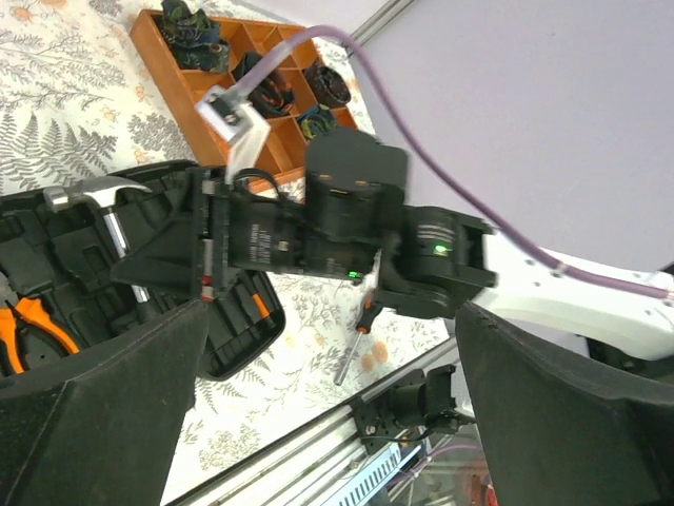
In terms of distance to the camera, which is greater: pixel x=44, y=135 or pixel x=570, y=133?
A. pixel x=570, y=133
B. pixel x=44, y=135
A
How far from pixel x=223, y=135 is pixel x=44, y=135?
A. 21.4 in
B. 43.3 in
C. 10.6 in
C
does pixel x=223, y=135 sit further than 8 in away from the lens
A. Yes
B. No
A
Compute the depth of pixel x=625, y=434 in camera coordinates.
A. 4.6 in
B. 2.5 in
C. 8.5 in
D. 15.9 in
B
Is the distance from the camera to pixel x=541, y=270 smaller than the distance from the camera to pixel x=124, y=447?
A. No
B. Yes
A
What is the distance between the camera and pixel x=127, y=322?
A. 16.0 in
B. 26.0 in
A
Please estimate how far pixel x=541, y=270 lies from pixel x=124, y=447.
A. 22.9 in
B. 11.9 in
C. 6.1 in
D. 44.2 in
B
